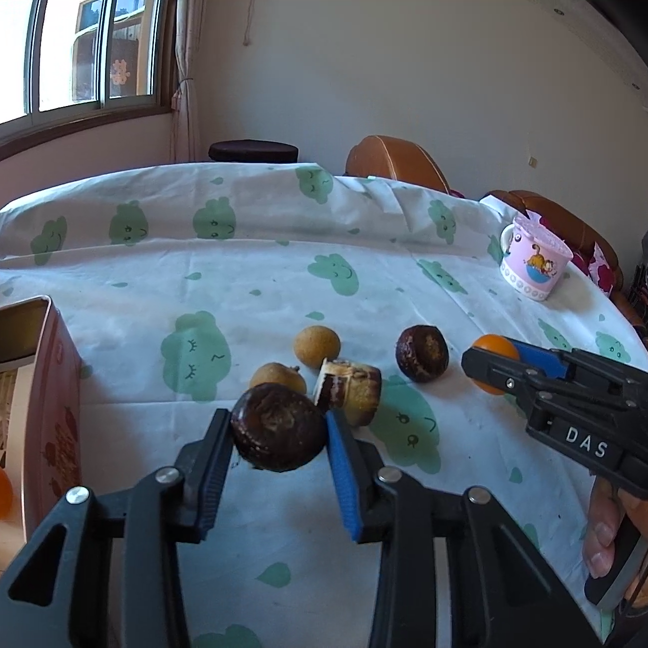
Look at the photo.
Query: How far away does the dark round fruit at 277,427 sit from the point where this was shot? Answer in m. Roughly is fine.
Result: around 0.10 m
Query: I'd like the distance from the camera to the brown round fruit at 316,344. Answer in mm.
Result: around 173 mm
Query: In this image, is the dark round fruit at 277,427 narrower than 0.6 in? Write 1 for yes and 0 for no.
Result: 0
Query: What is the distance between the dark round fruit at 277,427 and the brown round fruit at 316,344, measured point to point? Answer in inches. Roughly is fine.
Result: around 3 in
